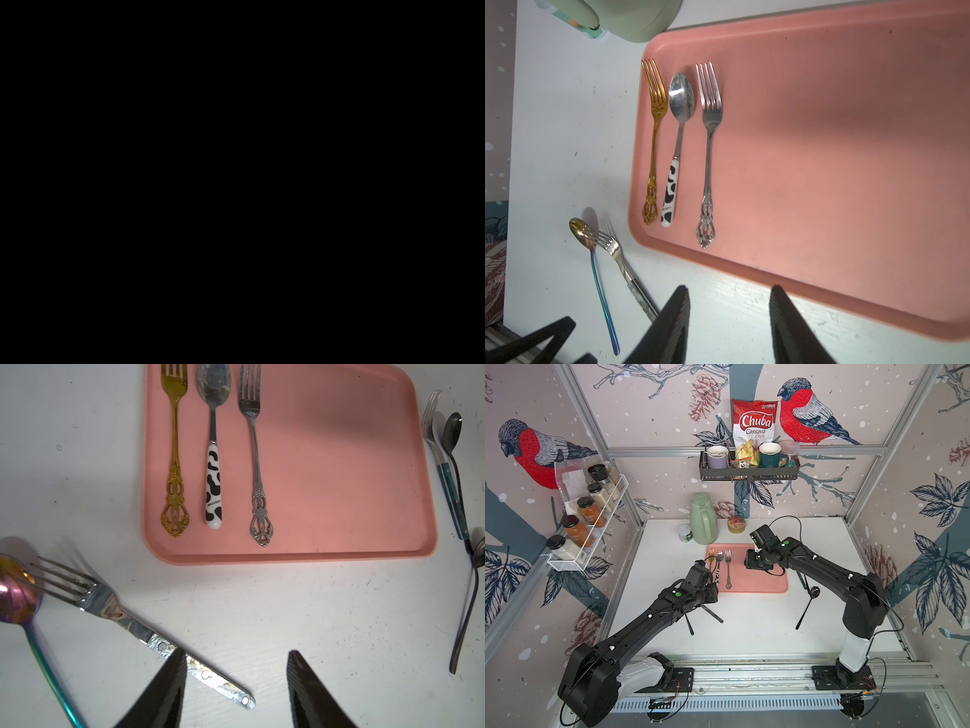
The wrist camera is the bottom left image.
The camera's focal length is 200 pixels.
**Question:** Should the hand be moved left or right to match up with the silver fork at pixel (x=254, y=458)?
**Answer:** Right

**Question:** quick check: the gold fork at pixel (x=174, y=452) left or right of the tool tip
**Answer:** Left

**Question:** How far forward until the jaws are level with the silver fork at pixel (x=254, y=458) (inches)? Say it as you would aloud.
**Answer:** Seven inches

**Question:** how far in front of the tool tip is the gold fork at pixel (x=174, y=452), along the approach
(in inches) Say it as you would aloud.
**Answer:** Six inches

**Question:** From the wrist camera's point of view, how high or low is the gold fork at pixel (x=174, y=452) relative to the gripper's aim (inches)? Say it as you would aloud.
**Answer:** Three inches up

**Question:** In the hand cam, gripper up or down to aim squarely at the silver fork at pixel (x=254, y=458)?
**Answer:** Up

